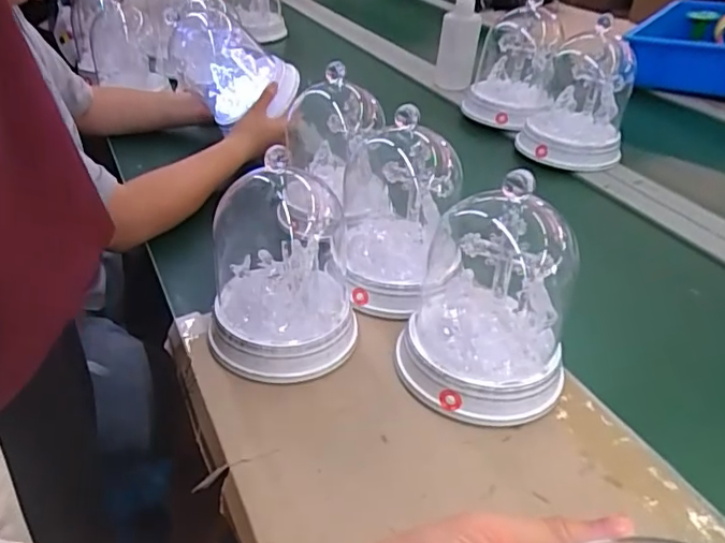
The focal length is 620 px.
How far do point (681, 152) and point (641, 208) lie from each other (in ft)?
1.018

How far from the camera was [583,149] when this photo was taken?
3.262 ft

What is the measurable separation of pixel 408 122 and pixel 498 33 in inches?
22.77

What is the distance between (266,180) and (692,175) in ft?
3.037

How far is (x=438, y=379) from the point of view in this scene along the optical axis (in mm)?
564

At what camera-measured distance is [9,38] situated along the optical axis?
1.261 ft

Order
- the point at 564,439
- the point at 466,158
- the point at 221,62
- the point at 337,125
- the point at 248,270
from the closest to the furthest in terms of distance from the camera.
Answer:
the point at 564,439
the point at 248,270
the point at 337,125
the point at 221,62
the point at 466,158

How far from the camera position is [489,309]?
24.18 inches

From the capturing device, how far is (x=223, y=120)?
95.9 cm

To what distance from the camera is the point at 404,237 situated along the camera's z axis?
728 millimetres

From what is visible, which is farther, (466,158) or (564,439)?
(466,158)

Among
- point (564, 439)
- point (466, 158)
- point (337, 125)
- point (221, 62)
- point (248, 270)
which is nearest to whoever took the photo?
point (564, 439)

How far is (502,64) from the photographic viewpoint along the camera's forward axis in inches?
44.58

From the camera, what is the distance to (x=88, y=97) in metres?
1.017

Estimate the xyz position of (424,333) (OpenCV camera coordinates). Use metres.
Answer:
(0.059, 0.061, 0.628)

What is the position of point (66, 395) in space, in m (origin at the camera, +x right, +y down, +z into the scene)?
(-0.225, 0.094, 0.448)

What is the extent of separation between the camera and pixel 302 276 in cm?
57.7

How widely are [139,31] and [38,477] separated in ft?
3.158

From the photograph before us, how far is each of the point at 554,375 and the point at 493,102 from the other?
26.65 inches

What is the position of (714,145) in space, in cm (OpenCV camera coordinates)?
(59.9, -21.8, 116.1)

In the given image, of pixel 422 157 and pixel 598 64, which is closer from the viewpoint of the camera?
pixel 422 157

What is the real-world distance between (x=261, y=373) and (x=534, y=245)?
275mm

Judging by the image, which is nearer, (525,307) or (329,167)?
(525,307)
